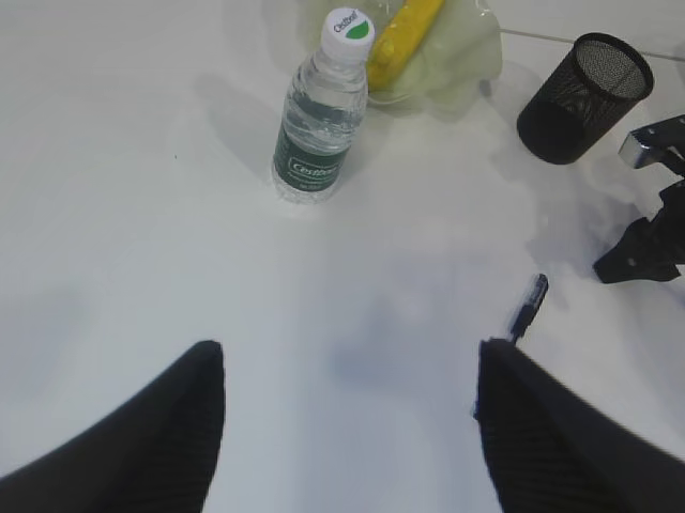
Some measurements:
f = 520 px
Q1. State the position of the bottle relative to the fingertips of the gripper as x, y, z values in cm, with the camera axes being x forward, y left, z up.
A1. 24.2, 1.8, 12.0

